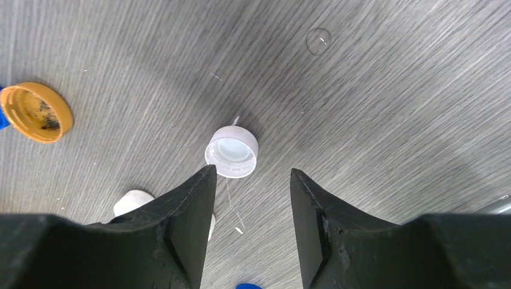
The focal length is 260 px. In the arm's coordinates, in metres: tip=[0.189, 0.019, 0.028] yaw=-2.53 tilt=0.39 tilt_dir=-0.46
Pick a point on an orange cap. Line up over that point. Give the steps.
Orange cap: pixel (36, 113)
Where the gripper would land: (254, 166)
Gap right in the image ≈ -0.156 m
Gap up in the image ≈ 0.018 m
Image right, in the arm's axes = (cos(yaw), sin(yaw)) = (cos(-2.53), sin(-2.53)) = (-0.819, -0.574)
Image up, in the arm's axes = (-sin(yaw), cos(yaw)) = (0.574, -0.819)
Move = gap right * image right + gap up * image up = -0.156 * (-0.819, -0.574) + 0.018 * (0.574, -0.819) = (0.138, 0.075) m
Goal = tip + move = (0.189, 0.019) + (0.138, 0.075) = (0.327, 0.094) m
Distance to move = sqrt(0.138^2 + 0.075^2) = 0.157 m
Lined up before moving (within 0.02 m)? 0.157 >= 0.02, so no
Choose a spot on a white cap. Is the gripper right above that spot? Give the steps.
White cap: pixel (232, 150)
Where the gripper would land: (254, 166)
Gap right in the image ≈ -0.015 m
Gap up in the image ≈ 0.006 m
Image right, in the arm's axes = (cos(yaw), sin(yaw)) = (cos(-2.53), sin(-2.53)) = (-0.819, -0.574)
Image up, in the arm's axes = (-sin(yaw), cos(yaw)) = (0.574, -0.819)
Move = gap right * image right + gap up * image up = -0.015 * (-0.819, -0.574) + 0.006 * (0.574, -0.819) = (0.016, 0.004) m
Goal = tip + move = (0.189, 0.019) + (0.016, 0.004) = (0.205, 0.023) m
Distance to move = sqrt(0.016^2 + 0.004^2) = 0.016 m
Lined up (within 0.02 m)? 0.016 < 0.02, so yes
